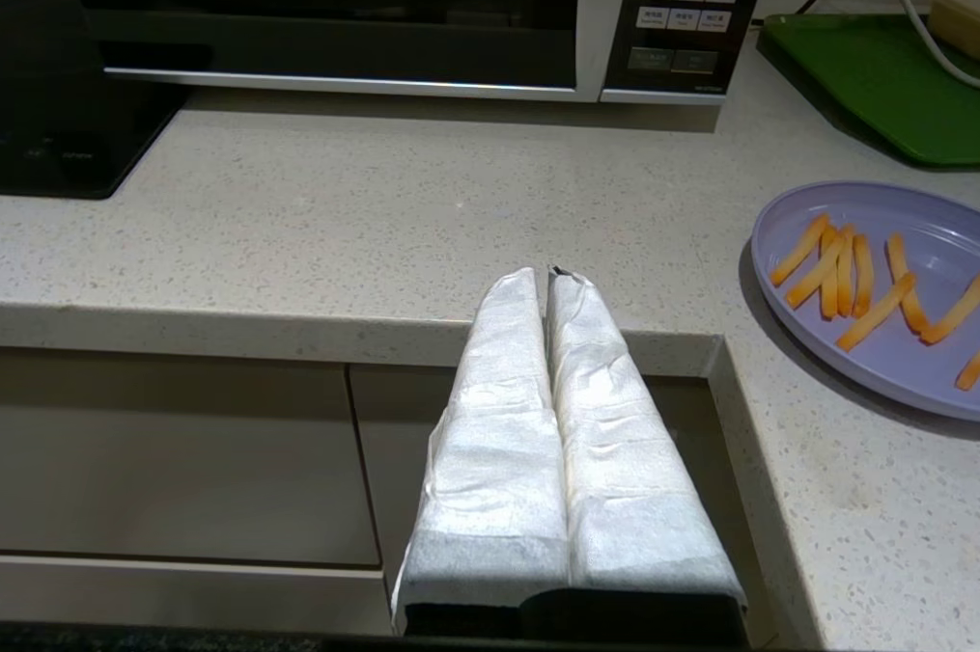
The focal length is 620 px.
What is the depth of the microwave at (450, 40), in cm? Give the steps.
True size ≈ 47.6 cm
Edges: (95, 40), (742, 40)
Size in the image = 742 − 95 = 647 px
Distance = focal length × true size ÷ size in the image = 620 × 47.6 ÷ 647 = 45.6 cm
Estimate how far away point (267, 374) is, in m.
0.39
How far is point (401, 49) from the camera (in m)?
0.46
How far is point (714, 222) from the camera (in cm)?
42.4
